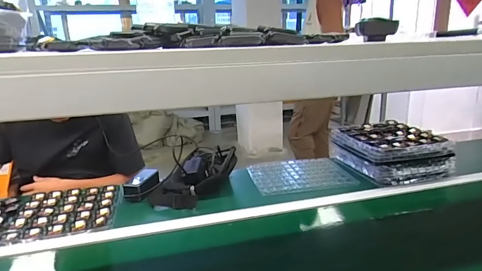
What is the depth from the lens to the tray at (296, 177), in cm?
111.3
